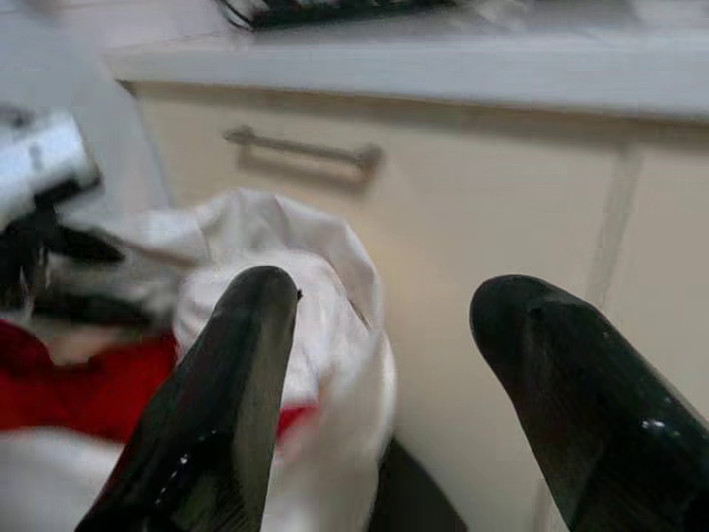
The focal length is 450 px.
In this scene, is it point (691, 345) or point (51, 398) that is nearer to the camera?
point (691, 345)

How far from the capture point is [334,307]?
0.399 metres

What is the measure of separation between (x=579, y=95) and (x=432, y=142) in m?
0.112

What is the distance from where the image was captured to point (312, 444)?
27.5 centimetres

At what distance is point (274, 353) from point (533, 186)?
266 millimetres

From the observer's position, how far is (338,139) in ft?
1.320

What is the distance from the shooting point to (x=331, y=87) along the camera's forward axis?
0.368m

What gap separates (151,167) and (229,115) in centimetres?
24.6

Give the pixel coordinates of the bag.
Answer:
(334, 310)

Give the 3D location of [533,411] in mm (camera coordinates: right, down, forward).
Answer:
(33, 27, 83)

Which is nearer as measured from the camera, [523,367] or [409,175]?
[523,367]

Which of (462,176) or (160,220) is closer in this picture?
(462,176)

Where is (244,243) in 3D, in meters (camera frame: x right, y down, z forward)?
(-0.132, -0.025, 0.527)

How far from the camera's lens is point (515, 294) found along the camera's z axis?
8.8cm

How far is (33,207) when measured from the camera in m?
0.238

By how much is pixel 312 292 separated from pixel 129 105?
440mm

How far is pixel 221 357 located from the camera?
66 millimetres

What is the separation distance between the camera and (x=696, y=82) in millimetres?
214
